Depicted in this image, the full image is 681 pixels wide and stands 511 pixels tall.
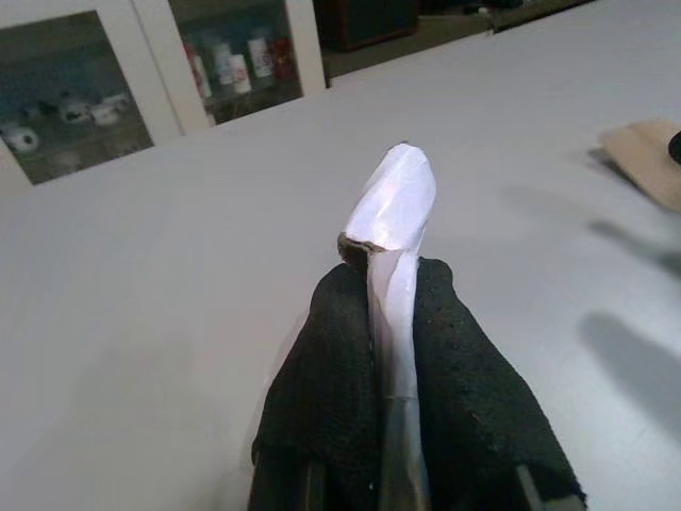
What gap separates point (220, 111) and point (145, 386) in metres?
0.840

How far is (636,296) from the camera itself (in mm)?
203

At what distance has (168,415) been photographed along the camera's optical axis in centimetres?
18.6

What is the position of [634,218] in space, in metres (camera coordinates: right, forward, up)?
(0.168, 0.250, 0.022)

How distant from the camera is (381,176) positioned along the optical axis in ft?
0.287

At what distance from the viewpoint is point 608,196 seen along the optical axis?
0.886 ft

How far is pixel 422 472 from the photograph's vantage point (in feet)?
0.203

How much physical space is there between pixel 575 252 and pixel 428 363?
20.4cm

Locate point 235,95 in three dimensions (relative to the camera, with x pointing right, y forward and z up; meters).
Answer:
(-0.233, 0.934, 0.349)

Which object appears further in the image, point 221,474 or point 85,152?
point 85,152

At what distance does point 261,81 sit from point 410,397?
3.242 ft

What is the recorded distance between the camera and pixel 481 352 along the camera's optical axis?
0.208 ft

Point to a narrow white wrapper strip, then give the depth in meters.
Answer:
(392,229), 0.079 meters

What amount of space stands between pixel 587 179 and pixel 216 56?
0.805m

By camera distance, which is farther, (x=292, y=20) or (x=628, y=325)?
(x=292, y=20)

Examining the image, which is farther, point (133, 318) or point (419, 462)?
point (133, 318)

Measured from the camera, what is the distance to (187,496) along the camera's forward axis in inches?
6.19

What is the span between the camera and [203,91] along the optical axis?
0.889 m
